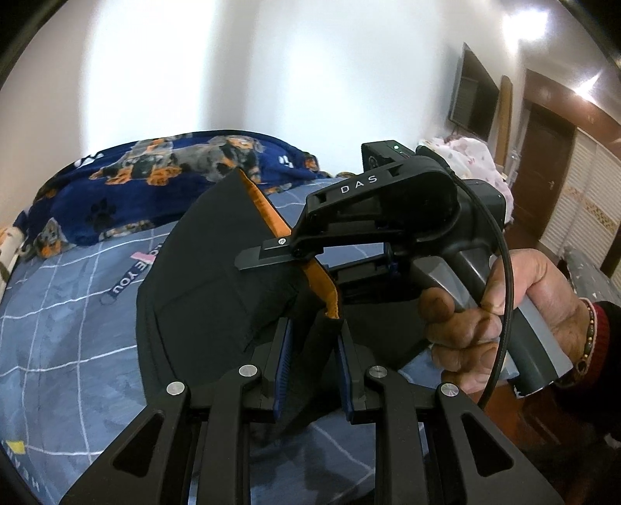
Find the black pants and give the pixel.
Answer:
[217, 272]

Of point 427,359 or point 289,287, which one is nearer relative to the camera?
point 289,287

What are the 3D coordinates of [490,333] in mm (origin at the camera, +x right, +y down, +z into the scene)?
(90, 36, 91)

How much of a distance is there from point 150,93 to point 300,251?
2.051 feet

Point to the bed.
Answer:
(66, 342)

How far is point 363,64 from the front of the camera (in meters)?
0.648

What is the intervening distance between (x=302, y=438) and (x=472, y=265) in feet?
0.640

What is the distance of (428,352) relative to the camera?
26.8 centimetres

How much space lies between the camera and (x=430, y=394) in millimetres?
65

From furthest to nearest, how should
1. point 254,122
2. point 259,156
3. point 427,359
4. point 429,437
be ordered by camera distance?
1. point 254,122
2. point 259,156
3. point 427,359
4. point 429,437

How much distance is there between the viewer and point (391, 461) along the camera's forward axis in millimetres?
39

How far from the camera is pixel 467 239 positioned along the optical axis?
0.391ft

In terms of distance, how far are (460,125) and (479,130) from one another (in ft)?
1.099

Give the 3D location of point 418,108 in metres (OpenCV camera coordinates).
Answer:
(0.539, -0.771, 0.929)

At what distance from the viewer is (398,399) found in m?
0.060

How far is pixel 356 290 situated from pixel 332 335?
0.075m

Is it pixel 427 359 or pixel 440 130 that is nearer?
pixel 427 359

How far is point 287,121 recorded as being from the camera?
661mm

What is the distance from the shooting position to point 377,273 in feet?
0.555
